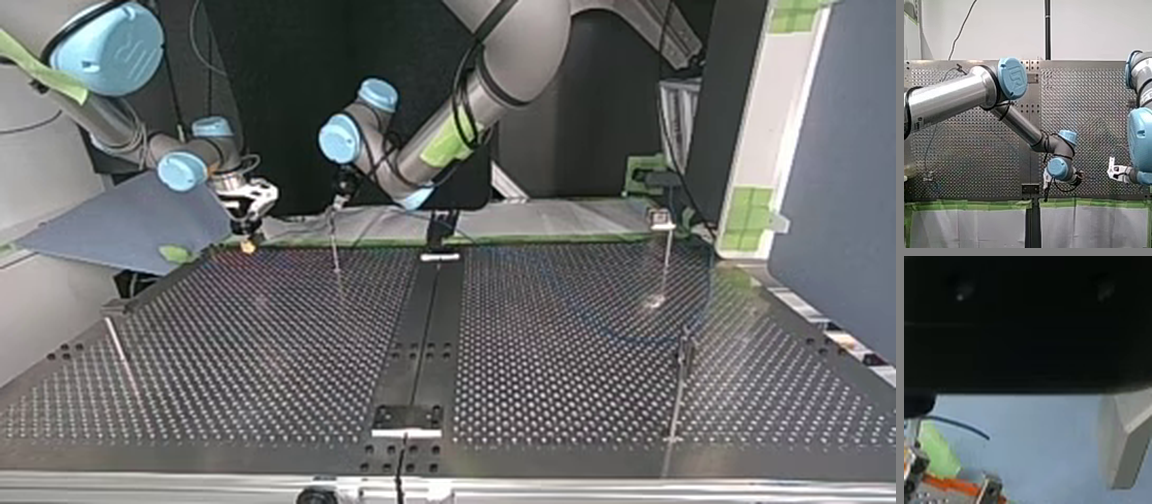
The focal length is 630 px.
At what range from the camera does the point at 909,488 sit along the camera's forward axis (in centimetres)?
18.1

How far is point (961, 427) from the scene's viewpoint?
0.875 meters

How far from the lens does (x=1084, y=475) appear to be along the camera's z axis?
2.793 ft

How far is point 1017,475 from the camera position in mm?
797

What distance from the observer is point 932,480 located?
0.188m

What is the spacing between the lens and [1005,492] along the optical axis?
29.53 inches

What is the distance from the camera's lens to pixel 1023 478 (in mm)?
798

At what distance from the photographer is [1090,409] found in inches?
41.87
